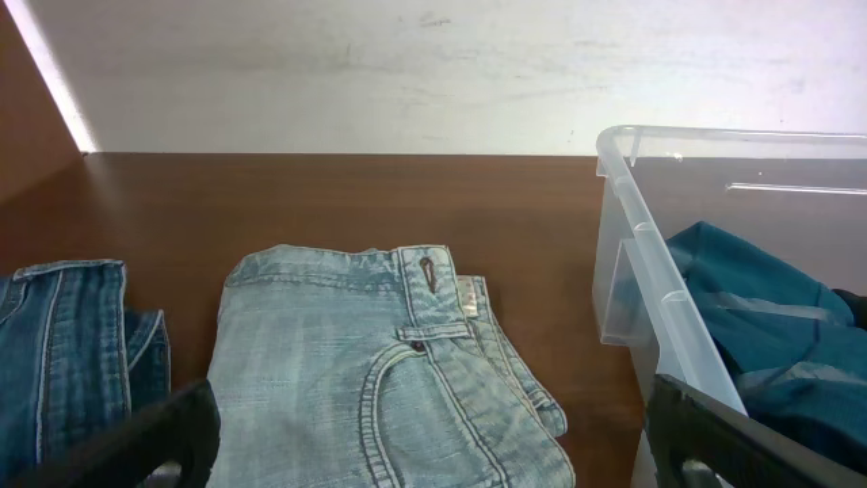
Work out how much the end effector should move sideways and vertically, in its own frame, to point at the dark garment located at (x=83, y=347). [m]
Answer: To center the dark garment located at (x=83, y=347) on the tool axis, the gripper moves 0.212 m to the left and 0.099 m down.
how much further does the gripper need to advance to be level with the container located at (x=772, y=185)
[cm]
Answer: Something like 23.5 cm.
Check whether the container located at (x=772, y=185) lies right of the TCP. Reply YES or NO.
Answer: YES
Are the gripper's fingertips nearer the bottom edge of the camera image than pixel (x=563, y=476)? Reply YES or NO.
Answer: NO.
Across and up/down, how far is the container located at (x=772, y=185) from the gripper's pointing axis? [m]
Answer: To line the gripper up with the container located at (x=772, y=185) in its own frame, it should move 0.247 m to the right and 0.028 m down.
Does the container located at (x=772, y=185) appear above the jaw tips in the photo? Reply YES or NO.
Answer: YES.
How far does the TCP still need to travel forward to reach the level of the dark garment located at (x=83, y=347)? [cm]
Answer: It's 13.7 cm.
